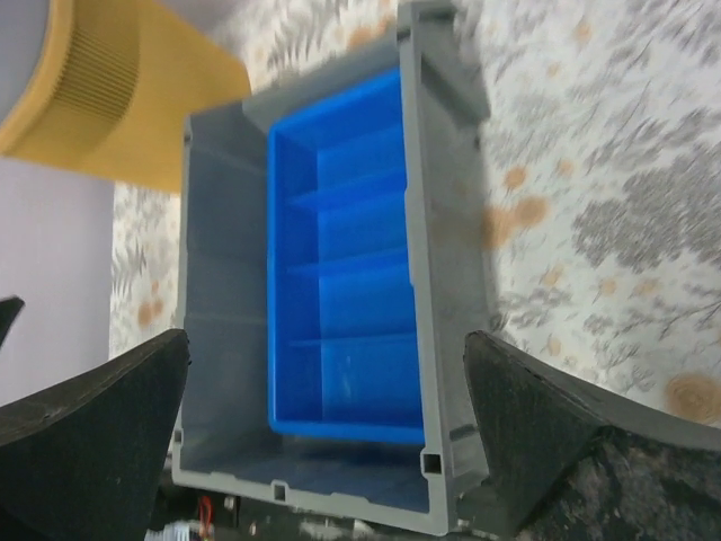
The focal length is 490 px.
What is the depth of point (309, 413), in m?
0.551
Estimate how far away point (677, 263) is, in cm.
39.0
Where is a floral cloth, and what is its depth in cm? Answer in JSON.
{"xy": [640, 219], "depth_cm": 41.0}
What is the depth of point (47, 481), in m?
0.075
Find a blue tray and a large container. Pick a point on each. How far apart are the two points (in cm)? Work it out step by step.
Blue tray: pixel (345, 357), depth ~ 57.0 cm
Large container: pixel (394, 484), depth ~ 38.7 cm
Offset across the image ~ 7.8 cm
Depth offset = 57.0 - 38.7 = 18.3 cm
Distance = sqrt(offset across the image**2 + depth offset**2) = sqrt(7.8**2 + 18.3**2) = 19.9 cm
